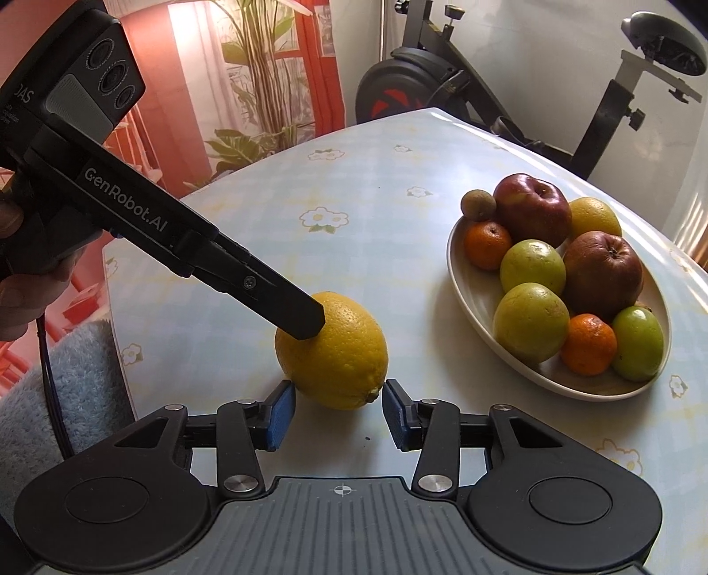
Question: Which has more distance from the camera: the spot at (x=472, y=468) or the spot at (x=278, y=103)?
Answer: the spot at (x=278, y=103)

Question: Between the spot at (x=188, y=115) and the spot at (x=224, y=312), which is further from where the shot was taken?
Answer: the spot at (x=188, y=115)

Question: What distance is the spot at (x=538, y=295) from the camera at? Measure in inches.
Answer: 6.3 inches

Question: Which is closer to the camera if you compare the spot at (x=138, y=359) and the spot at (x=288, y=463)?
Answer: the spot at (x=288, y=463)

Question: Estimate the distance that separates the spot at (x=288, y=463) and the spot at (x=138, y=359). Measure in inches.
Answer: 5.6 inches

